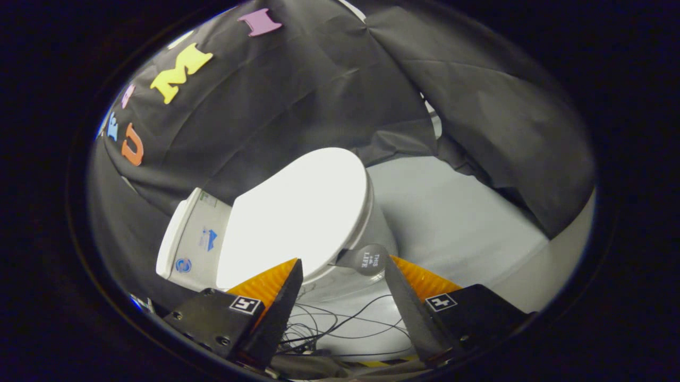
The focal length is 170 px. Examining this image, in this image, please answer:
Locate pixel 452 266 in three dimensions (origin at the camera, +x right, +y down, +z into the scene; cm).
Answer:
(33.5, 25.8, 40.4)

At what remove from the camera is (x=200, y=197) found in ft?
1.406

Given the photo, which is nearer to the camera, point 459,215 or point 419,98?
point 459,215

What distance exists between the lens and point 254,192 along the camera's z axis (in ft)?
1.566

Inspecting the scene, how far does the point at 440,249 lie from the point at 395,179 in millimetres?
447

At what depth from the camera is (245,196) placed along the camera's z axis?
50.2 centimetres

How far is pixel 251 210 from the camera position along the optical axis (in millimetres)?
423

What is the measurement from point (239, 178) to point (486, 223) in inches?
53.65

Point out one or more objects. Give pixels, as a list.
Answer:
- toilet lid [297,212]

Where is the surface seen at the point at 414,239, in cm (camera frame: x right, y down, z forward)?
(24.6, 18.4, 55.0)

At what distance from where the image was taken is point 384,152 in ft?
3.287

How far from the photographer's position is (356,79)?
26.75 inches

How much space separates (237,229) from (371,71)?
0.958m

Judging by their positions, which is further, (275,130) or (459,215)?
(275,130)

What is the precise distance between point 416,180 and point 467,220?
327mm

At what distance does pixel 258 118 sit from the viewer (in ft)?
2.447

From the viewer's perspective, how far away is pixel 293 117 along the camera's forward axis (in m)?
0.813

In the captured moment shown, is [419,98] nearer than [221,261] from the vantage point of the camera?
No
